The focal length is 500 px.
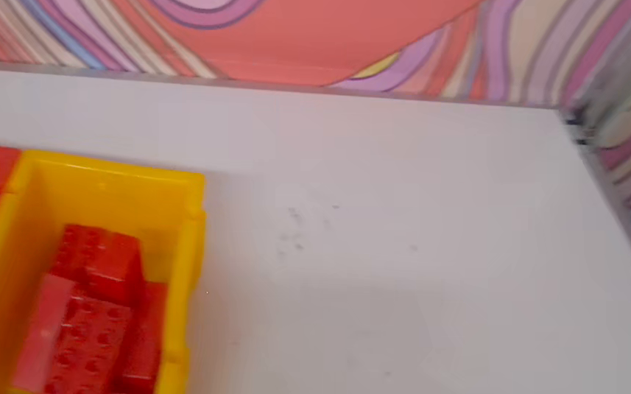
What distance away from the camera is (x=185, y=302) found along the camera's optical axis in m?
0.26

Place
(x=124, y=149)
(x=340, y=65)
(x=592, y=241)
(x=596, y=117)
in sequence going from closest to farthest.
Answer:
(x=124, y=149)
(x=592, y=241)
(x=340, y=65)
(x=596, y=117)

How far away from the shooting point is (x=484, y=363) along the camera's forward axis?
14.57 inches

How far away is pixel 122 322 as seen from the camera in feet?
0.88

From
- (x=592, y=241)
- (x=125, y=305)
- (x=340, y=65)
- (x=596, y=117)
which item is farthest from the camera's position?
(x=596, y=117)

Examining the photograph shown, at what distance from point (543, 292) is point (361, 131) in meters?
0.21

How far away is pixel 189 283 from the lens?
0.27m

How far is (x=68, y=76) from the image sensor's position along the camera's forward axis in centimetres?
47.4

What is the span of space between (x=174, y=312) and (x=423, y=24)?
0.40 metres

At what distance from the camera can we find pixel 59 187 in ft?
1.01

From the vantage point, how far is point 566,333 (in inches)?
15.84

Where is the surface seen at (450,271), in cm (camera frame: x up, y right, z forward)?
(-5.9, 10.6, 41.8)

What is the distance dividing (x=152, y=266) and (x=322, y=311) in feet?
0.43

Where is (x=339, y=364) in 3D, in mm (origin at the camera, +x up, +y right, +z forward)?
(-111, 14, 344)

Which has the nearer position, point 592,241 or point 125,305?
point 125,305

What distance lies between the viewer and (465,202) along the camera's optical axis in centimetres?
47.3

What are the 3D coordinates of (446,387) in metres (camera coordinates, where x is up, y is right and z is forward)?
(-0.126, 0.089, 0.351)

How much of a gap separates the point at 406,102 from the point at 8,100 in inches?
15.50

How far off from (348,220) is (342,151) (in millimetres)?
80

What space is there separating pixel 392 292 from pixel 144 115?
0.27m

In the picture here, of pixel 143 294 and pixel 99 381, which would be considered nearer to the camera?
pixel 99 381

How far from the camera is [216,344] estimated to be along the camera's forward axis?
13.08 inches

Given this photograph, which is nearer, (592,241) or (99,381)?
(99,381)
